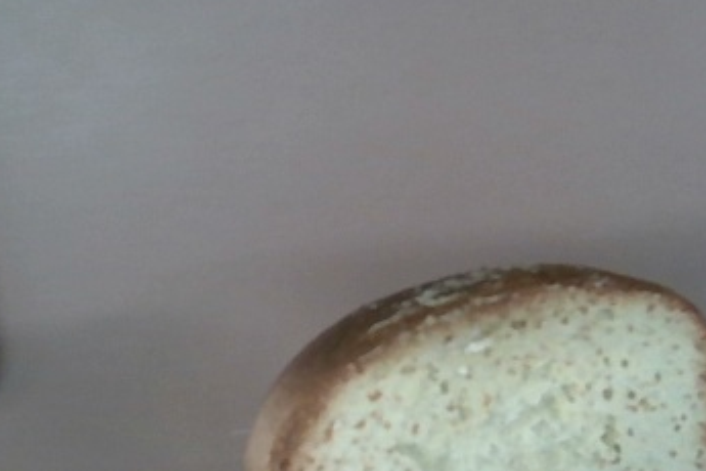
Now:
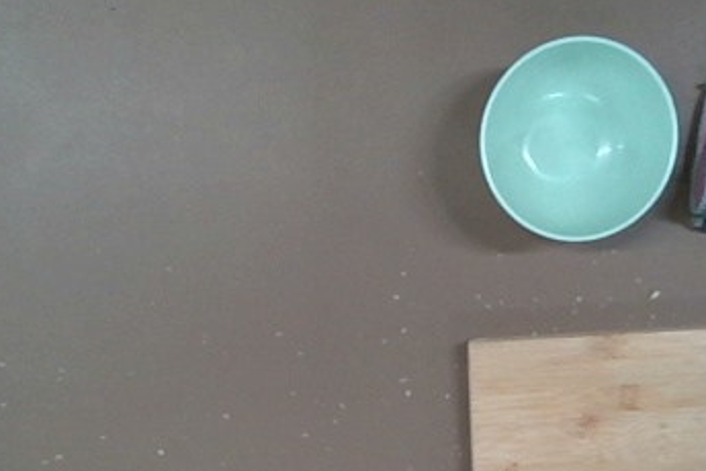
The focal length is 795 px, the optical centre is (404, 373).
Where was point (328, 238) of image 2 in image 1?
out of view
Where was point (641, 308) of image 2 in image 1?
out of view
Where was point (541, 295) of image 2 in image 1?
out of view
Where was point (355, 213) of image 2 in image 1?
out of view
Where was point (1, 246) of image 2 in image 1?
[242, 255]
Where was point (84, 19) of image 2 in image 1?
out of view
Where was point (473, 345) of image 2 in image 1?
out of view
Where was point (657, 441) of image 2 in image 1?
out of view
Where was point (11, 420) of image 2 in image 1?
out of view
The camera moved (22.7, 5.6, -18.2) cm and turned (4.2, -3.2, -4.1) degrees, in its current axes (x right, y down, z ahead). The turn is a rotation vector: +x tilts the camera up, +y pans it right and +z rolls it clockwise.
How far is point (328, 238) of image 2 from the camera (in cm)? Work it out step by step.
Match in image 1: out of view, so can't triangulate
Depth ≈ 53.9 cm
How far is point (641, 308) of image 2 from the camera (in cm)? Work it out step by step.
Match in image 1: out of view, so can't triangulate
Depth ≈ 54.9 cm
